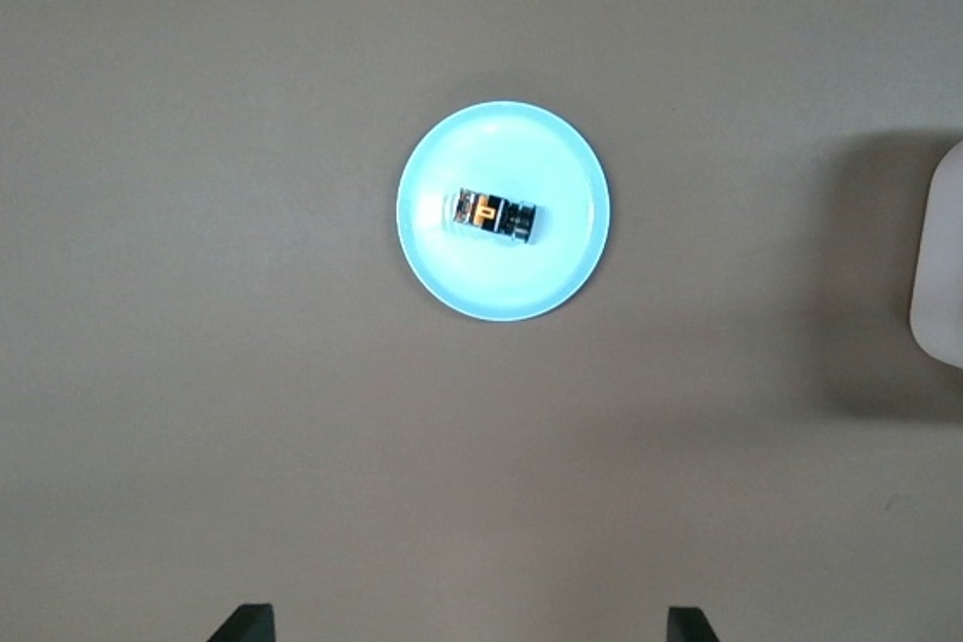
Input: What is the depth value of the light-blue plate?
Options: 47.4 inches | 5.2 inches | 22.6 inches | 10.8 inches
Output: 22.6 inches
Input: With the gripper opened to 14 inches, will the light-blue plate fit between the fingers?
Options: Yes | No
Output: Yes
